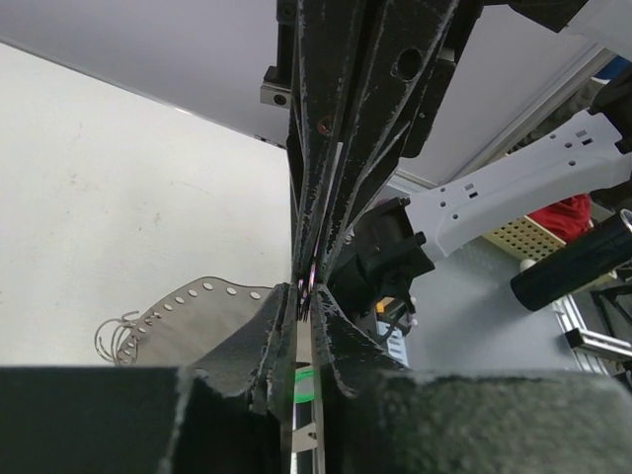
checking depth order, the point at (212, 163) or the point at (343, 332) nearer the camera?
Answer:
The point at (343, 332)
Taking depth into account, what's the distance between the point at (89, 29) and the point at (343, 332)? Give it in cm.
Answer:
Roughly 61.6cm
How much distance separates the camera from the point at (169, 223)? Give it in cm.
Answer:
Roughly 47.8cm
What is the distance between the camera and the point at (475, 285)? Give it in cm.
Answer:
Roughly 70.9cm
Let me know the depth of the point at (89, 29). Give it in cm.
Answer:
Roughly 54.8cm
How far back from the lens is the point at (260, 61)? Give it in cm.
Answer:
Roughly 59.6cm
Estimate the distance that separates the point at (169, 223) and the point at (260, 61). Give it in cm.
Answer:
Roughly 27.2cm
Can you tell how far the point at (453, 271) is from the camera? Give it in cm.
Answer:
Roughly 70.3cm
